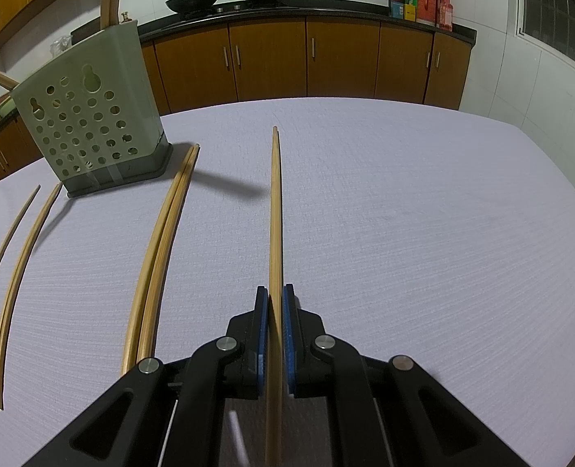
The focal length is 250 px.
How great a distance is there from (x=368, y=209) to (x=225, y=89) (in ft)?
4.205

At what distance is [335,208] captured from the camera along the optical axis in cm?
17.7

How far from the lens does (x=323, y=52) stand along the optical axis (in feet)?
3.518

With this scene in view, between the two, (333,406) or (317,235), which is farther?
(317,235)

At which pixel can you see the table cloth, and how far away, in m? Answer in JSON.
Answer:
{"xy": [418, 218], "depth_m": 0.170}

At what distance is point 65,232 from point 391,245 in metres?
0.278

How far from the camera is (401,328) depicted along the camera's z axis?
4.71 inches

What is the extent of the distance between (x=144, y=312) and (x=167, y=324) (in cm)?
1.6

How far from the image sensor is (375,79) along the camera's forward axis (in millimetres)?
1219

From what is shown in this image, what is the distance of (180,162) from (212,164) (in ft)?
0.116

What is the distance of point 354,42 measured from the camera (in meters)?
1.031

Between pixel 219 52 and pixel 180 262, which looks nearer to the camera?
pixel 180 262

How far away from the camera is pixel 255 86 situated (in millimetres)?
1171

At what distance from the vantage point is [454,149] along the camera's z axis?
0.790 feet

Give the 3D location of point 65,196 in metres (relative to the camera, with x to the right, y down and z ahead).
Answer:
(-0.257, -0.043, 0.205)

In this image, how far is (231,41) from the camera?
37.47 inches

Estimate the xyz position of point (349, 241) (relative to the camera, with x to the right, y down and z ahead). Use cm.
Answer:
(4.0, 0.5, 15.8)

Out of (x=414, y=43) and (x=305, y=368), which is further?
(x=414, y=43)
